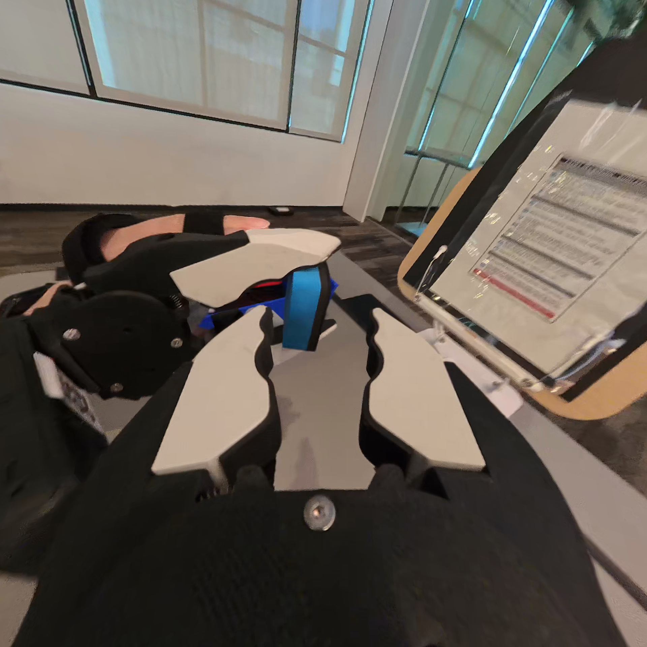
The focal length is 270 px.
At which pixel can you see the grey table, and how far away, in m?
[315, 437], 0.379 m

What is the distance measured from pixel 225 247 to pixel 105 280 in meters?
0.053

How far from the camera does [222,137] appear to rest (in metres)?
2.409

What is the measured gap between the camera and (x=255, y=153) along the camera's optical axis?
263.6cm

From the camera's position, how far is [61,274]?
0.506 m

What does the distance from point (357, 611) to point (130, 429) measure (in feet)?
0.210

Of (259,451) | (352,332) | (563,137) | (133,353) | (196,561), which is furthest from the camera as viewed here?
(352,332)

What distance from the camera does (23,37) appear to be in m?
1.603

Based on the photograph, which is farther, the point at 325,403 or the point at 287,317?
the point at 325,403

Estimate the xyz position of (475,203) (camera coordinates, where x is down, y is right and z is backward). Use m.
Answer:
(-0.183, 0.232, -0.413)

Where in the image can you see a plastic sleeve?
[560,252]

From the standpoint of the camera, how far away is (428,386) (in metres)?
0.082

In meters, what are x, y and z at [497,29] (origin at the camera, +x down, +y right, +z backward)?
(-3.693, 2.193, -3.414)

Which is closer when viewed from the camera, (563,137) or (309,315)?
(309,315)

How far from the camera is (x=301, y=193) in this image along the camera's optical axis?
3.174 meters

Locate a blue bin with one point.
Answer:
(245, 311)

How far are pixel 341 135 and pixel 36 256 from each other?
298.3cm

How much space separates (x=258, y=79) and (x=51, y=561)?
10.557 feet

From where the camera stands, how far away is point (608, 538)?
358 mm

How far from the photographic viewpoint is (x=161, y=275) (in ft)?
0.415

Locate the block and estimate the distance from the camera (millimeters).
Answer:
(301, 308), 152 millimeters
